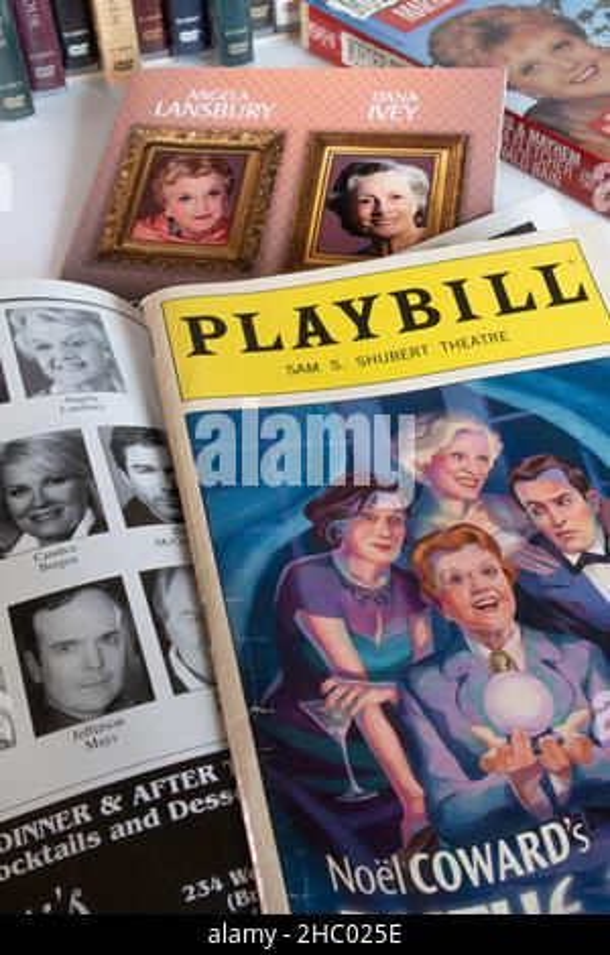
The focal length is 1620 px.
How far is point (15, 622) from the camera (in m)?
0.460
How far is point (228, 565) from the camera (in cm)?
47.1
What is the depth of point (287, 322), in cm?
51.3
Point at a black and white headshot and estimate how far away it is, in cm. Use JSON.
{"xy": [80, 655], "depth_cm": 45.8}
